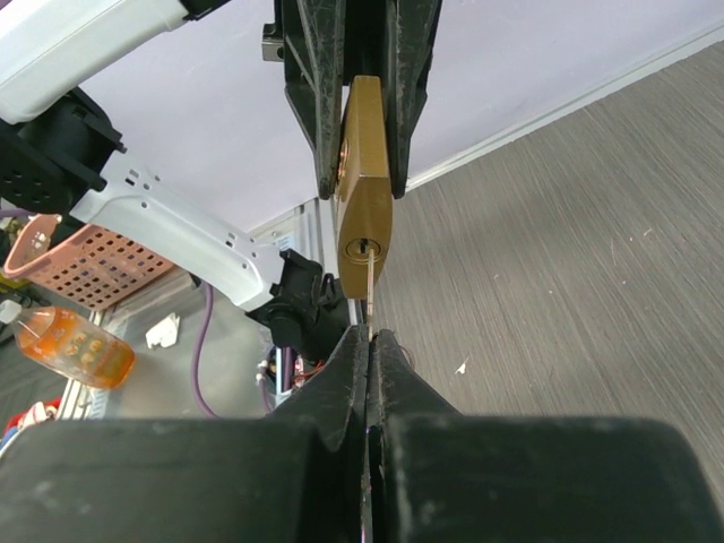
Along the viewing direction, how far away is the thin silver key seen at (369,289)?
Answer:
roughly 18.5 cm
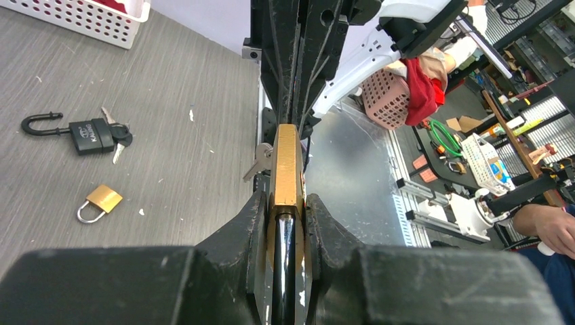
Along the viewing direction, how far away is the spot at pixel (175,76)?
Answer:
roughly 63.6 cm
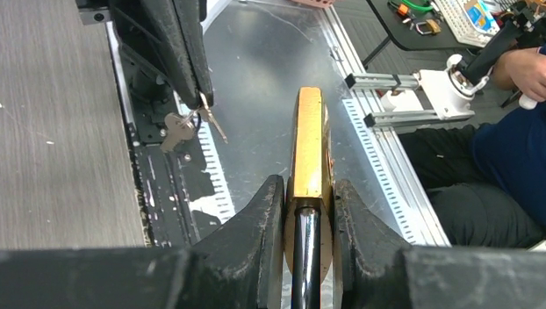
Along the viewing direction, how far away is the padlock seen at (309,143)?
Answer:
roughly 12.6 cm
